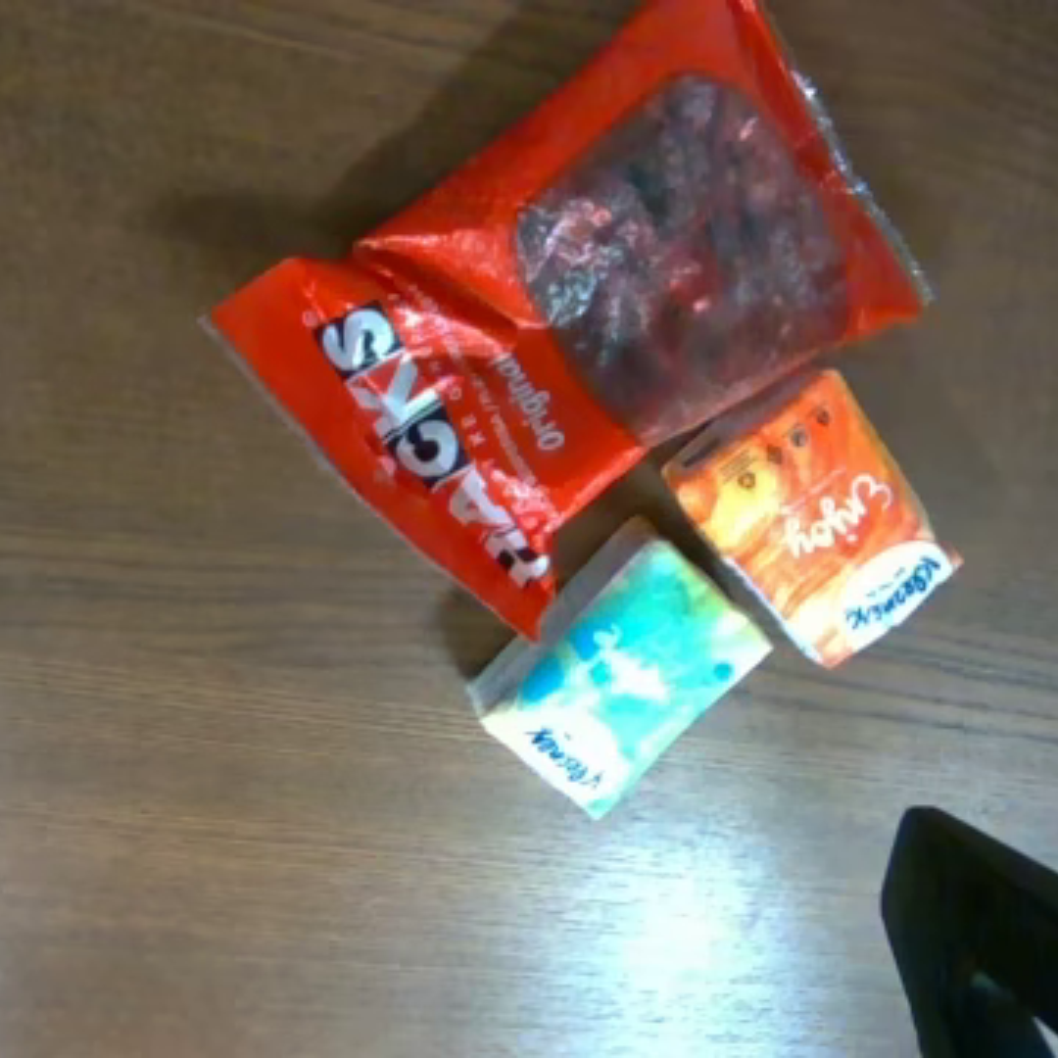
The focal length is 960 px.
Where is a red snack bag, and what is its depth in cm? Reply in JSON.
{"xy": [653, 248], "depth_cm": 23.2}
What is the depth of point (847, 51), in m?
0.256
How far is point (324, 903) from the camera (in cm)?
31.5
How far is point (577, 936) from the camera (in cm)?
33.0
